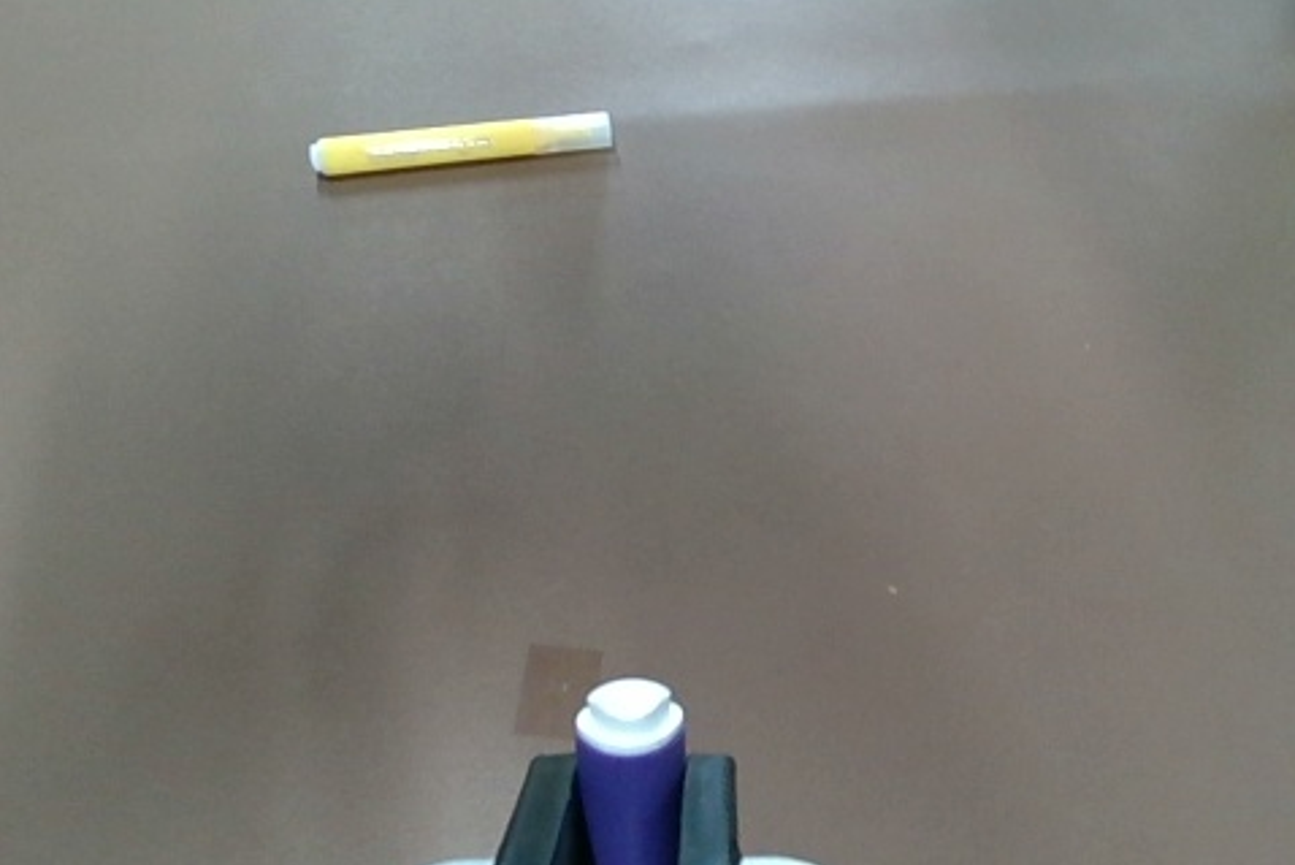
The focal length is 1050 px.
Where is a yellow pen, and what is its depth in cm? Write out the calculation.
Pixel: (494, 139)
Edge pixels: (310, 159), (609, 130)
Size in the image = √((609 − 310)² + (159 − 130)²) = 300 px
Actual size ≈ 13.4 cm
Depth = focal length × actual size ÷ size in the image = 1050 × 13.4 ÷ 300 = 46.9 cm
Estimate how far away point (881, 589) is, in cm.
35.8
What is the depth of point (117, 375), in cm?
40.0
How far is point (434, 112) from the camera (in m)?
0.501
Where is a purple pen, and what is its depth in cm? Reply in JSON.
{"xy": [632, 722], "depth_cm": 14.2}
